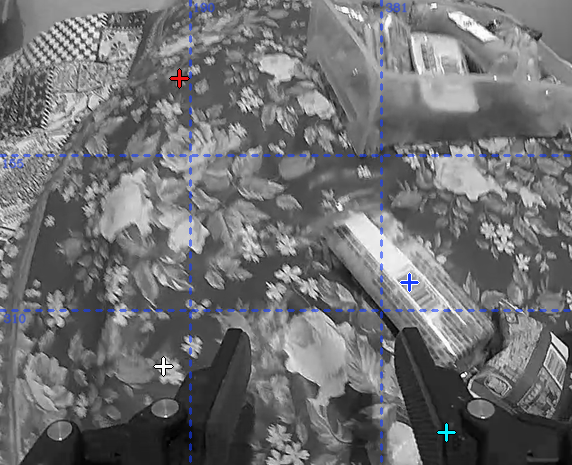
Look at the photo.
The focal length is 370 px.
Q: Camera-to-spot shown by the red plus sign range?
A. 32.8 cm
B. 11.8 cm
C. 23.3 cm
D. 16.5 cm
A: A
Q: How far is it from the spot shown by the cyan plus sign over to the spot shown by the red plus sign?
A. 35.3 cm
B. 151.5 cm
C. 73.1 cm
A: A
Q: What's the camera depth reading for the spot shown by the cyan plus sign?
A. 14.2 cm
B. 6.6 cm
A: B
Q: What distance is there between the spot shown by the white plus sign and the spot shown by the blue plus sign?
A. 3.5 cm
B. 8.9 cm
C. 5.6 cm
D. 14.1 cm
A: D
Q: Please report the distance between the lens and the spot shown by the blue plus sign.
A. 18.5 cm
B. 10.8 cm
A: A
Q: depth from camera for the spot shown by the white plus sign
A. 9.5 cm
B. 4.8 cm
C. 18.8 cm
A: C
